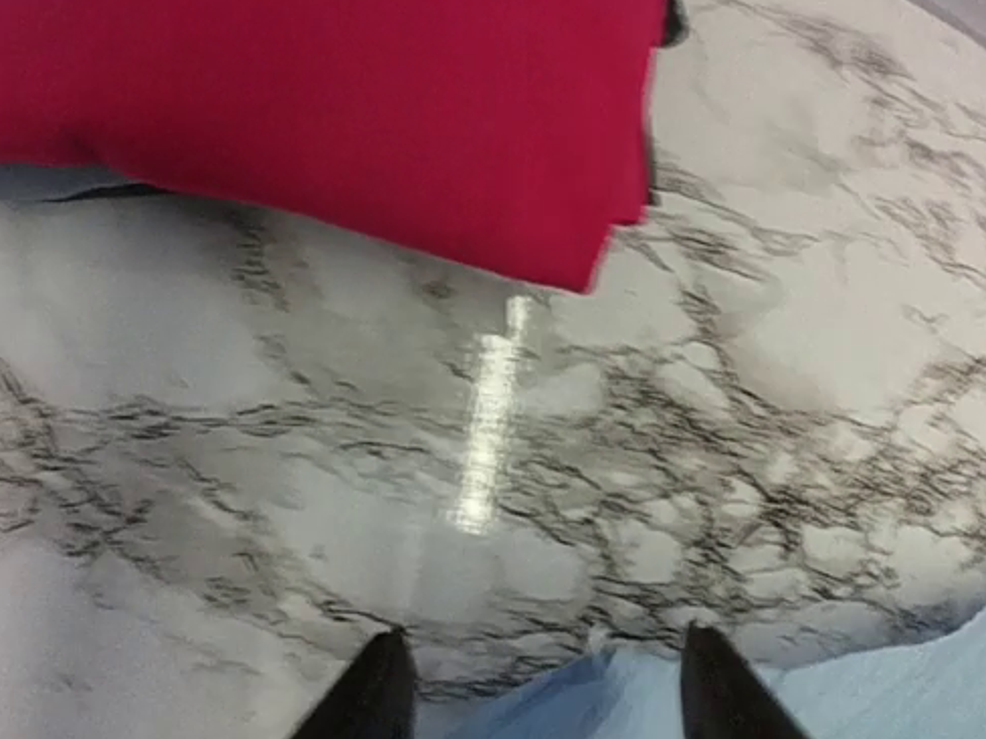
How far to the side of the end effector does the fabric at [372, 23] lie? Left 1.9 inches.
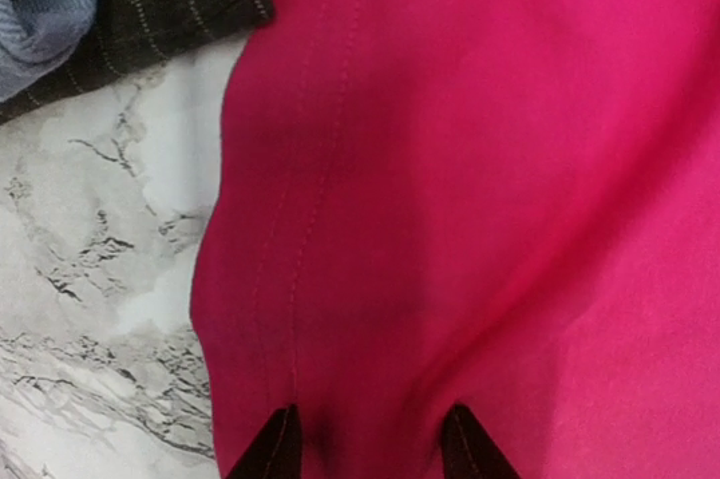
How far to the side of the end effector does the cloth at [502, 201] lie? Right 1.0 inches.
